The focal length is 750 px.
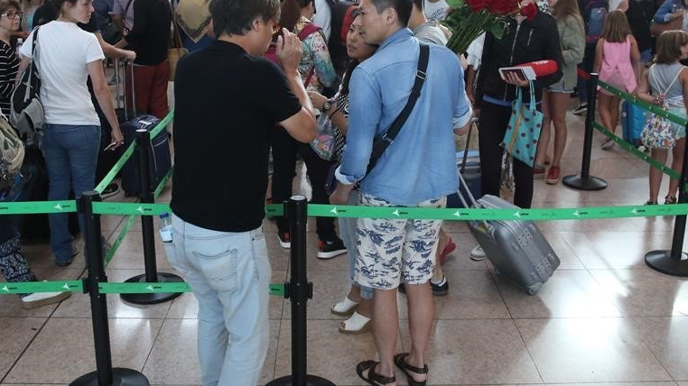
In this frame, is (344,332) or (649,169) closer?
(344,332)

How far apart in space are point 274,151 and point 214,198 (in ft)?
7.30

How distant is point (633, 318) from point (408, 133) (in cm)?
201

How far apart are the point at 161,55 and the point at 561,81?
361 centimetres

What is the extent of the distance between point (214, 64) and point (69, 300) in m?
2.51

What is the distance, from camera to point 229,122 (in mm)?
2516

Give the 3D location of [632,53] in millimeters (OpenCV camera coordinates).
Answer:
(2656, -1285, 6872)

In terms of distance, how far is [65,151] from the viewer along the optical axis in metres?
4.55

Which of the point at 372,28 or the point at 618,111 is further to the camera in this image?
the point at 618,111

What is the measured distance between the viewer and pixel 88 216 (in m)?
3.08

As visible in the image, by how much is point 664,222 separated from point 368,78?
369 centimetres

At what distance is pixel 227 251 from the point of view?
105 inches

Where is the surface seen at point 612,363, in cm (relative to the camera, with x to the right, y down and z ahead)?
(134, 84, 377)

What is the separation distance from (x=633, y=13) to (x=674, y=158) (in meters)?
3.62

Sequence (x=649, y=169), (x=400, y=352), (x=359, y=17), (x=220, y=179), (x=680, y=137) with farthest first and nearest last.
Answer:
1. (x=649, y=169)
2. (x=680, y=137)
3. (x=400, y=352)
4. (x=359, y=17)
5. (x=220, y=179)

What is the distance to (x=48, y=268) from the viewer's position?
4.91 meters

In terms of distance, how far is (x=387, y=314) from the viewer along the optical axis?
3355 millimetres

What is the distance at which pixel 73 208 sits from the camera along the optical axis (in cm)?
317

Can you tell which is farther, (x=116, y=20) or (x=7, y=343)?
(x=116, y=20)

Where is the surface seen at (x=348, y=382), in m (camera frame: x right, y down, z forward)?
(0.02, 0.90, 3.59)

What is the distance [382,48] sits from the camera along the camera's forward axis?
3031 millimetres

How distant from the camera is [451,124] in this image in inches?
125

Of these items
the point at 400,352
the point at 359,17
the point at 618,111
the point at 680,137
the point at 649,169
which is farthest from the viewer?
the point at 618,111
